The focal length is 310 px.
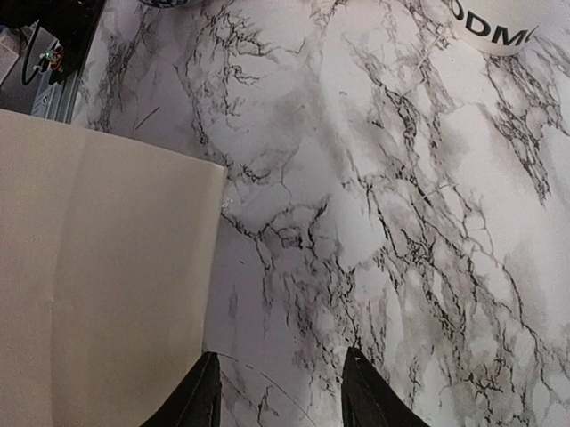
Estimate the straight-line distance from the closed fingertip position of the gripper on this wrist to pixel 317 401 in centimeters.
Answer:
7.9

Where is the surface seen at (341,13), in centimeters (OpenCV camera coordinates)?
(5.0, -15.5, 20.3)

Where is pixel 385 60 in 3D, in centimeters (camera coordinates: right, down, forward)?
(7.3, -10.2, 18.3)

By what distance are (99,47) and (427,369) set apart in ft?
1.49

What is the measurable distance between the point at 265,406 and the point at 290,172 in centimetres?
14.1

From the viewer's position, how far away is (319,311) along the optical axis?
0.16 metres

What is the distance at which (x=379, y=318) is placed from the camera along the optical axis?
0.15 metres

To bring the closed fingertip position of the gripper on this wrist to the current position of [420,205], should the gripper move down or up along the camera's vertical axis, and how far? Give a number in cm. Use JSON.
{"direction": "up", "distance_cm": 5.5}

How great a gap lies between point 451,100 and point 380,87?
1.85 inches

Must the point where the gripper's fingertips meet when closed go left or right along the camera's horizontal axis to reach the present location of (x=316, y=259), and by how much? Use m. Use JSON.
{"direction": "right", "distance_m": 0.020}

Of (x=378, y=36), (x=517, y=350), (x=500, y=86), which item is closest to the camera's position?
(x=517, y=350)

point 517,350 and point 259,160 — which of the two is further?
point 259,160

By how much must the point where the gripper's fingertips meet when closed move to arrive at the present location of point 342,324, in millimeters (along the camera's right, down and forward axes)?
(34, 9, 61)

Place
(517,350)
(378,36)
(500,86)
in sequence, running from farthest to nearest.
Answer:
1. (378,36)
2. (500,86)
3. (517,350)

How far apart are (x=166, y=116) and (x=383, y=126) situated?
0.539 ft

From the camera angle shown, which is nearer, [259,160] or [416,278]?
[416,278]

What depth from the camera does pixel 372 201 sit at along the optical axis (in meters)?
0.17

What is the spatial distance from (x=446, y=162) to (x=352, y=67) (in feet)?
0.29

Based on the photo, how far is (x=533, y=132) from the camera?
141 millimetres

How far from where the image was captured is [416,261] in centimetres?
15.1

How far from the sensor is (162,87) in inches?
9.45

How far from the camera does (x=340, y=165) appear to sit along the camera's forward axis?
0.18 metres

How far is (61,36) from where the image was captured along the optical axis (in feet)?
1.03

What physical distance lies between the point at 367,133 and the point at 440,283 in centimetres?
9.6

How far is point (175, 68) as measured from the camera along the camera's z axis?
0.791ft

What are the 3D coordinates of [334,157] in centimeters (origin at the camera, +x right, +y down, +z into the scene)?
(3.4, -3.2, 17.8)

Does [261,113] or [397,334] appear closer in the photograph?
[397,334]
